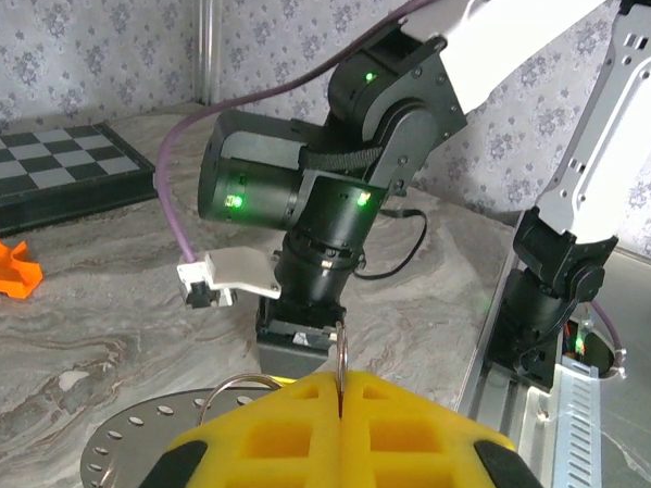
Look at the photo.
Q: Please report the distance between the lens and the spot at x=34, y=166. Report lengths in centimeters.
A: Its depth is about 53.1 centimeters.
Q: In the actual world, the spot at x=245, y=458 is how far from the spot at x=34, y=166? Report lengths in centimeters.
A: Around 59.9 centimeters, point to point.
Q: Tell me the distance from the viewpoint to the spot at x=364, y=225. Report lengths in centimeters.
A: About 29.6 centimeters from the camera.
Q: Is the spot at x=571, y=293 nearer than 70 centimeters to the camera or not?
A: Yep.
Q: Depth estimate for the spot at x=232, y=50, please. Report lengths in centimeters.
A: The camera is 91.4 centimeters from the spot at x=232, y=50.
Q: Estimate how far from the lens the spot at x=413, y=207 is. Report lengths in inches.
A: 27.6 inches.
